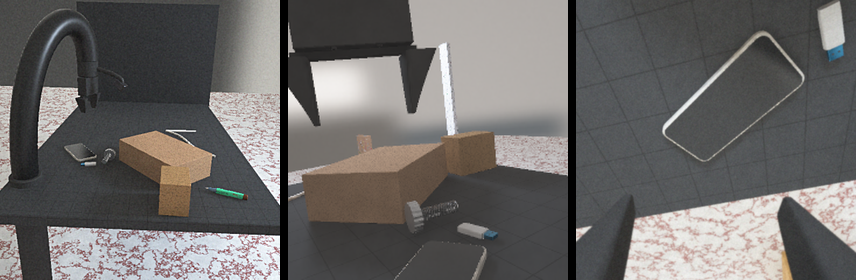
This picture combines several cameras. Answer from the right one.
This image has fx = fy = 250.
the USB stick located at (831, 29) depth value ... 22 cm
closer to camera (the phone located at (734, 98) vs the point at (582, 19)) ... the point at (582, 19)
estimated depth of the point at (591, 99) ... 24 cm
nearest pick (the point at (805, 258), the point at (706, 219)) ... the point at (805, 258)
deeper object, the point at (578, 230) vs the point at (854, 20) ... the point at (578, 230)
camera-to-point at (741, 80) distance ... 24 cm
